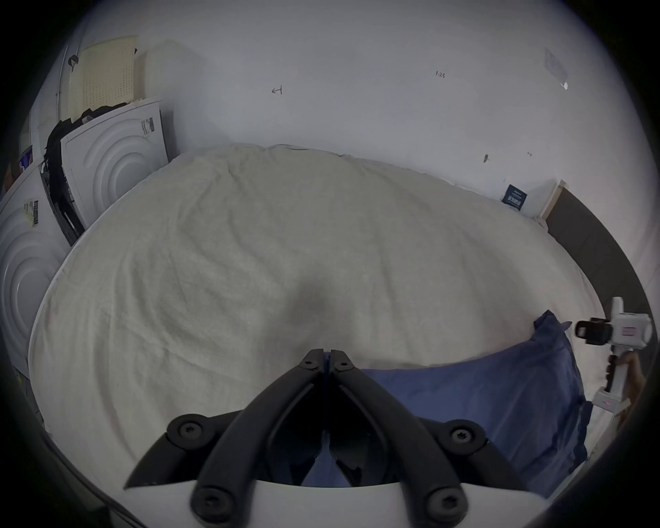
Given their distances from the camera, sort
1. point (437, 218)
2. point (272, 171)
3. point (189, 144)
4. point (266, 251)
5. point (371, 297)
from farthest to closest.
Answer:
point (189, 144)
point (272, 171)
point (437, 218)
point (266, 251)
point (371, 297)

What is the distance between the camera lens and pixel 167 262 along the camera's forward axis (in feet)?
0.781

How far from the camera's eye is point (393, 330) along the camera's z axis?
220 millimetres

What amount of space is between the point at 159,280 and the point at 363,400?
0.304m

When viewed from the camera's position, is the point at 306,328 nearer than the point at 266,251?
Yes

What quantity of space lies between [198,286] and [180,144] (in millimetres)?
1099

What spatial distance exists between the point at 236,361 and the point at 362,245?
0.807 feet

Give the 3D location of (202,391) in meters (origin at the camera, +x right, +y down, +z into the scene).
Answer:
(-0.128, 0.127, 0.143)

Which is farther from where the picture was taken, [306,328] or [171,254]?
[171,254]

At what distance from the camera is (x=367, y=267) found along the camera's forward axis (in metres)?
0.283

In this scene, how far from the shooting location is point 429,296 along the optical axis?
0.261m

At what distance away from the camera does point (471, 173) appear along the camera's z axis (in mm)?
720

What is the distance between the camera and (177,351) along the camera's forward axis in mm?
162

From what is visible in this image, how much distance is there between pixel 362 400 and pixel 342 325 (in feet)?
0.514

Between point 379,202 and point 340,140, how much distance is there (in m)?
0.489

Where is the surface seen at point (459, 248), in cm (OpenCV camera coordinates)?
(27.4, -3.6, 35.8)

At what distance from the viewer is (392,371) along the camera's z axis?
18.6cm

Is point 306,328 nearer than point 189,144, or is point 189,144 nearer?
point 306,328

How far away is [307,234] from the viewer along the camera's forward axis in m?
0.318

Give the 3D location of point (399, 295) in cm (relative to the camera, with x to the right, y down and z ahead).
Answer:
(9.4, 4.2, 25.6)

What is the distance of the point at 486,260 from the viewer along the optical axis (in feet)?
1.128

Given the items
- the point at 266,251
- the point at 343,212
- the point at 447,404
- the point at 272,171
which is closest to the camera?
the point at 447,404

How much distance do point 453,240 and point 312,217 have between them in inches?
12.14
